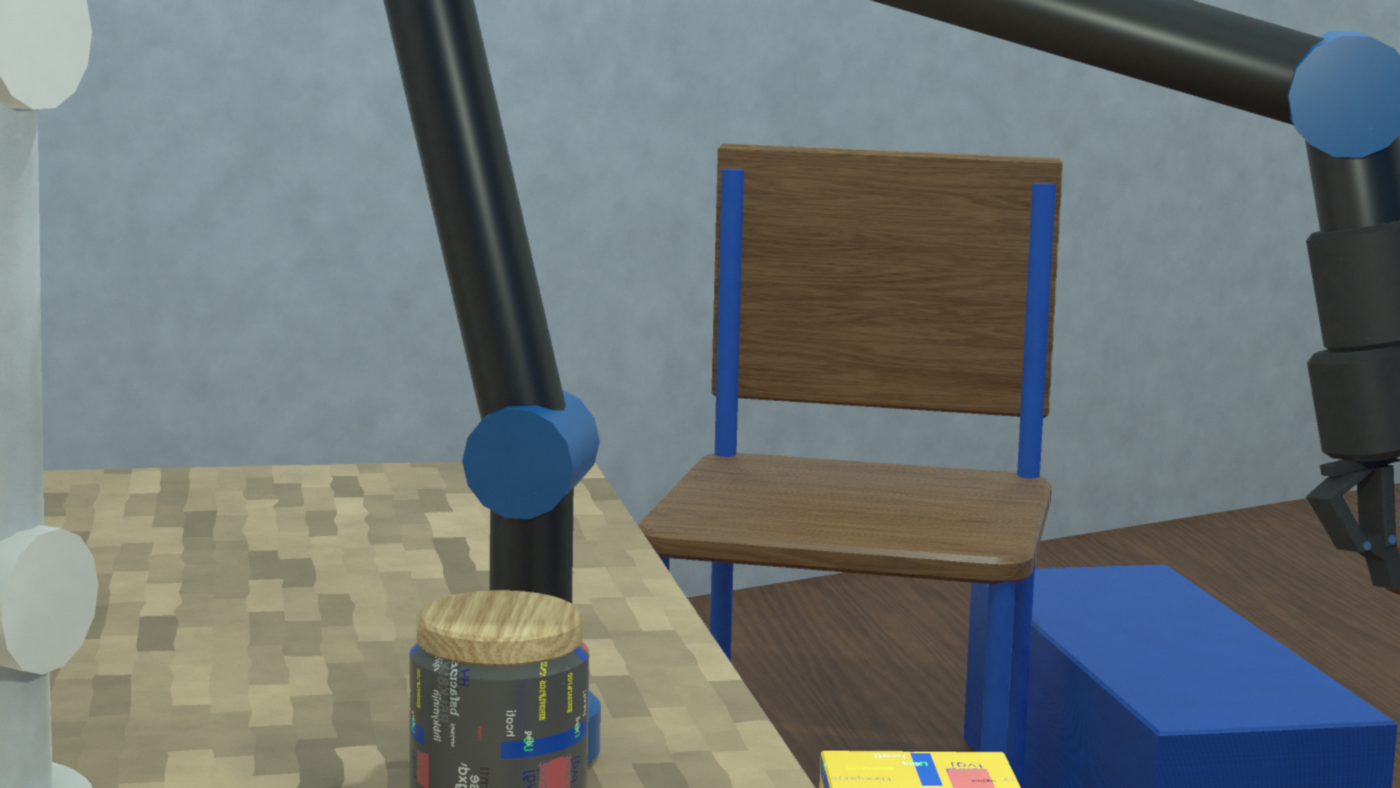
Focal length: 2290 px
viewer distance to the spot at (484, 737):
43.1 inches.
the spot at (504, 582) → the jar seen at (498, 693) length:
8.1 inches.
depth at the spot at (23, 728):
44.9 inches.
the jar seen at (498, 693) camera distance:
42.9 inches.
